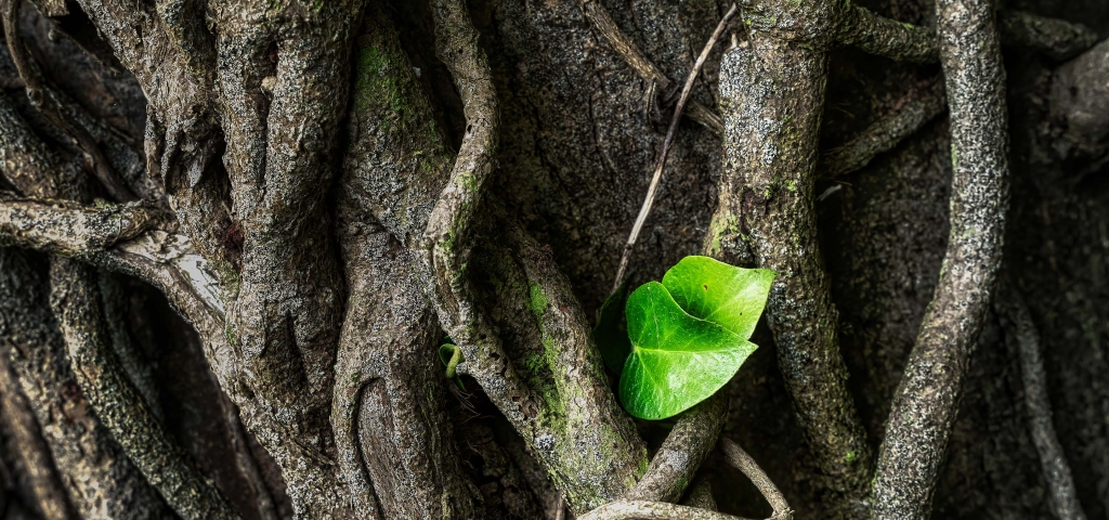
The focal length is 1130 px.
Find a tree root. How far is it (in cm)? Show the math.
Location: (790, 233)
Edge pixels: (754, 15), (830, 512)
Span in the image = √((830 − 754)² + (512 − 15)²) = 503 px
Real span ≈ 18.7 cm
Distance from the camera = focal length × real span ÷ span in the image = 1130 × 18.7 ÷ 503 = 42.0 cm
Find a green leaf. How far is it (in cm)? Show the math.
Location: (675, 356)
Edge pixels: (662, 284), (679, 413)
Span in the image = √((679 − 662)² + (413 − 284)²) = 130 px
Real span ≈ 4.6 cm
Distance from the camera = focal length × real span ÷ span in the image = 1130 × 4.6 ÷ 130 = 40.0 cm
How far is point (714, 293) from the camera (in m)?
0.396
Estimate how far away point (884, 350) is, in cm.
48.6
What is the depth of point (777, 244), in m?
0.419
